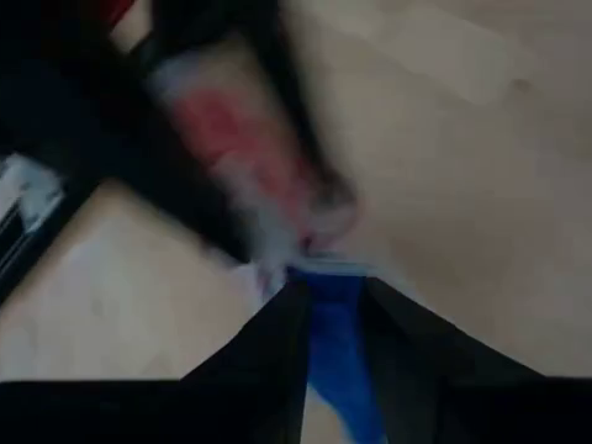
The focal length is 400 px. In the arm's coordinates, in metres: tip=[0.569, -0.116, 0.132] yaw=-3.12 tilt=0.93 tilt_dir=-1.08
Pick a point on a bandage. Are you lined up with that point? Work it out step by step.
Bandage: pixel (334, 339)
Spot straight below the gripper: (336, 294)
Offset right in the picture ~ -0.002 m
Offset up in the picture ~ -0.012 m
Picture right, in the arm's axes = (cos(yaw), sin(yaw)) = (cos(-3.12), sin(-3.12)) = (-1.000, -0.022)
Picture up, in the arm's axes = (-sin(yaw), cos(yaw)) = (0.022, -1.000)
Move = offset right * picture right + offset up * picture up = -0.002 * (-1.000, -0.022) + (-0.012) * (0.022, -1.000) = (0.002, 0.012) m
New position = tip + move = (0.569, -0.116) + (0.002, 0.012) = (0.571, -0.104) m
Length of the move = sqrt(0.002**2 + 0.012**2) = 0.012 m
Lined up (within 0.02 m)? 0.012 < 0.02, so yes
